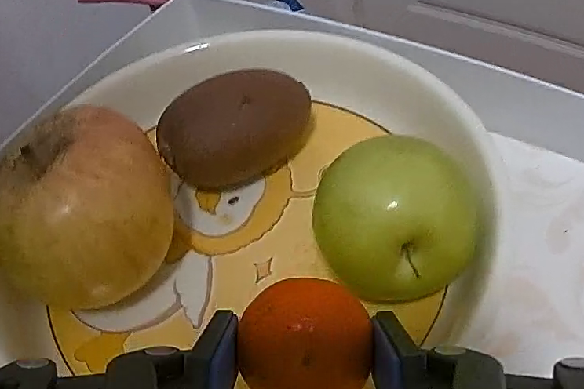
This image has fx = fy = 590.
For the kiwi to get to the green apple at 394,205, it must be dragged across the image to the right.
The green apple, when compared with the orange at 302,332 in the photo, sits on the right.
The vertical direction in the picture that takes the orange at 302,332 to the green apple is up.
